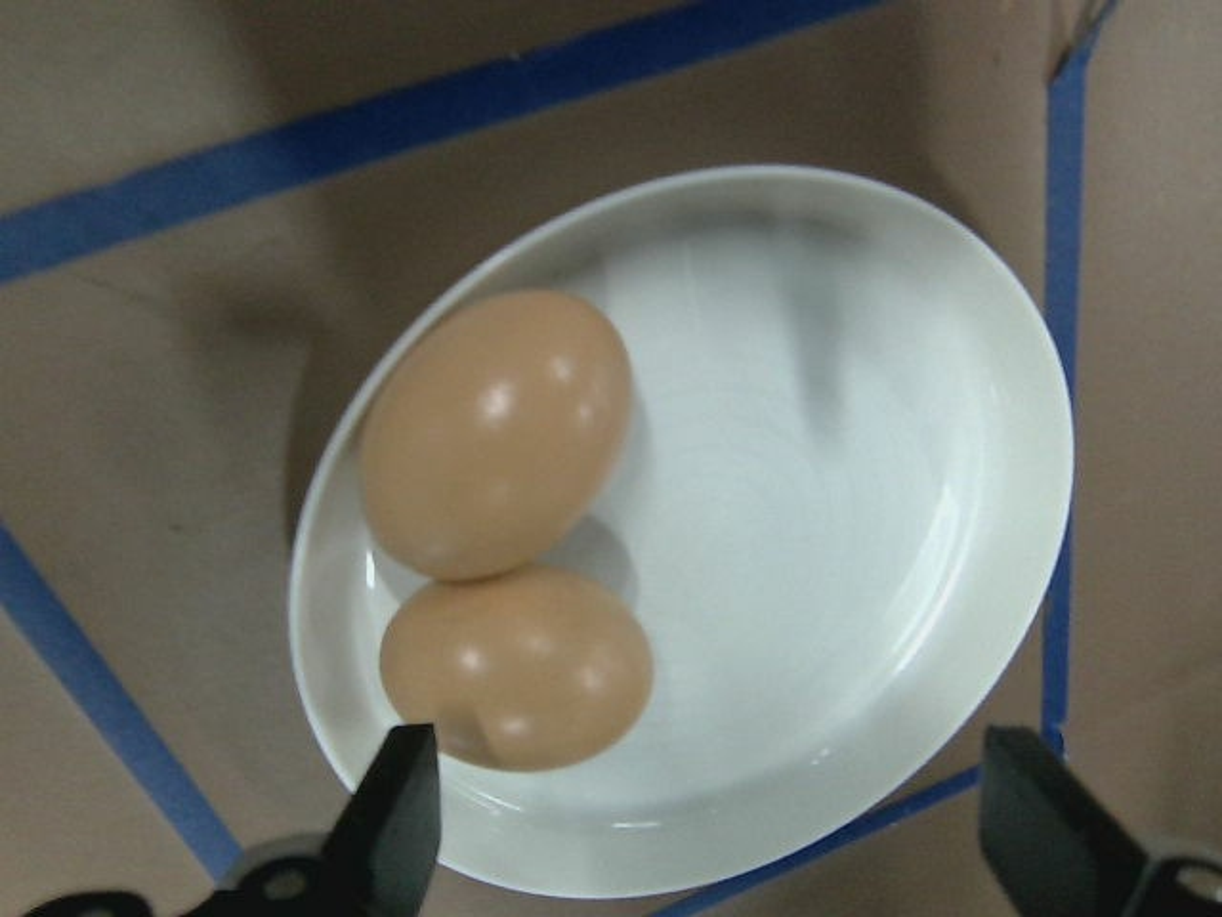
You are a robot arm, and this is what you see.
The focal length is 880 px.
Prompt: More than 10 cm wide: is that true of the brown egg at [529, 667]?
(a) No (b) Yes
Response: a

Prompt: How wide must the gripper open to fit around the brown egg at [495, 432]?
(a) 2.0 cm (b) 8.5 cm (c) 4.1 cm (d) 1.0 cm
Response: c

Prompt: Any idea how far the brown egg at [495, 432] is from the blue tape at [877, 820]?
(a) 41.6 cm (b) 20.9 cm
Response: b

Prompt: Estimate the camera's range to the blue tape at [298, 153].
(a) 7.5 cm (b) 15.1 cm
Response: b

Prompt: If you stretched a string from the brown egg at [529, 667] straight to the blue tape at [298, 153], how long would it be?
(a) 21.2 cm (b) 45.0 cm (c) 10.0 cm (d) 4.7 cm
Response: c

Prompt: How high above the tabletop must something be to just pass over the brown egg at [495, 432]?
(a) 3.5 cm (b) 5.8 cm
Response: a

